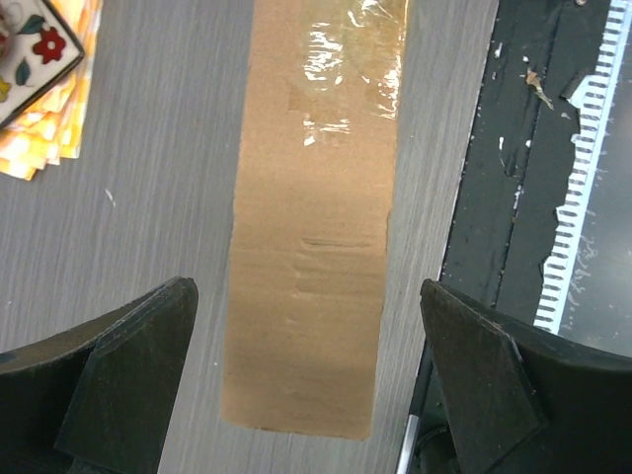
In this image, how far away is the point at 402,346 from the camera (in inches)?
16.19

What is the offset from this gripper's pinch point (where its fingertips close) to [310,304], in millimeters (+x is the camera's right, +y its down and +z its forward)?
(1, 8, 4)

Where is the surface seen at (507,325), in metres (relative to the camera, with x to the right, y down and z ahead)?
(0.048, 0.022, 0.097)

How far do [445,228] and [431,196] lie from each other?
0.04 m

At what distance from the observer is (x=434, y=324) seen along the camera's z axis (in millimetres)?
133

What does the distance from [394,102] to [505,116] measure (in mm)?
306

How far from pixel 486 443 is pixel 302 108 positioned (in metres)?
0.13

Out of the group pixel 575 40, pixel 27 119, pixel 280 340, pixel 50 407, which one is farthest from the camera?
pixel 27 119

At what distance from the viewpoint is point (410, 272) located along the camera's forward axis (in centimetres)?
40.9

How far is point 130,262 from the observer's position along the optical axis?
0.44m

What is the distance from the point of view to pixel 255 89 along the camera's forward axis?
0.15 m

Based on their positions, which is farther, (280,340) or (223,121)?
(223,121)

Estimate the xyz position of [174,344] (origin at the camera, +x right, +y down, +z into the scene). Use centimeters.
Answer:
(-4.6, 3.4, 12.5)

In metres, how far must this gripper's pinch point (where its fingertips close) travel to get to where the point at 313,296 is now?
0.006

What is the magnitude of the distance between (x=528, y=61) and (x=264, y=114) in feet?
1.19

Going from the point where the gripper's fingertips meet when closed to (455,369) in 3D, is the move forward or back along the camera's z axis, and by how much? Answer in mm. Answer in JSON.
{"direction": "back", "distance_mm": 34}

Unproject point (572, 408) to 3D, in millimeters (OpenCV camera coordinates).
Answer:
(42, 28, 64)

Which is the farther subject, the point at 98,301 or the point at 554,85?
the point at 98,301

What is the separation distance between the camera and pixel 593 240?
0.39m

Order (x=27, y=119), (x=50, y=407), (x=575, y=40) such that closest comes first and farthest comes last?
(x=50, y=407) < (x=575, y=40) < (x=27, y=119)

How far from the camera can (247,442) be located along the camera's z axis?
429 mm

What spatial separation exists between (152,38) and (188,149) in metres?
0.13

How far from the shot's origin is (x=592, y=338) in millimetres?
393

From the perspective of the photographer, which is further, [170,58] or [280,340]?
[170,58]

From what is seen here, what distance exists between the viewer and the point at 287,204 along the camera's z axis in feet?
0.50

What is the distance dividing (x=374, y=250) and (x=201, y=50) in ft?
1.23

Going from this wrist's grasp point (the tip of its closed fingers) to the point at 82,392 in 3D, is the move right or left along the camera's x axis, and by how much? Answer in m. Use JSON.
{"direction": "left", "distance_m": 0.043}
